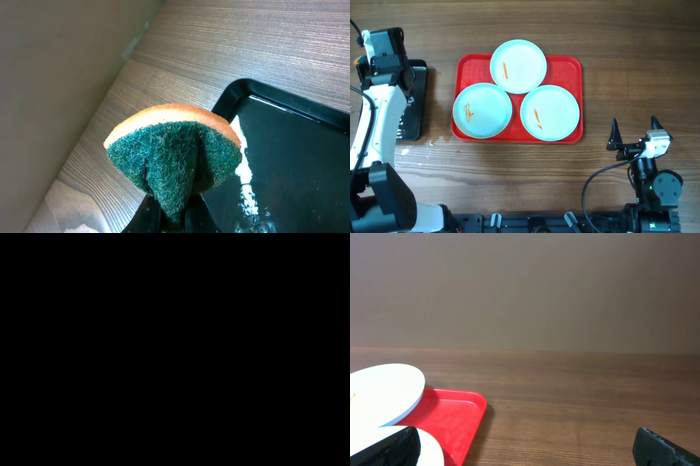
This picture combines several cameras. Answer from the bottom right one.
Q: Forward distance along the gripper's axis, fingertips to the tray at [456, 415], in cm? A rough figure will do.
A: 23 centimetres
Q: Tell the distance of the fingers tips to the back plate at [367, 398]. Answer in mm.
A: 432 millimetres
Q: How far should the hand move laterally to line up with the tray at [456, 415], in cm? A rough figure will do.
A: 12 centimetres left
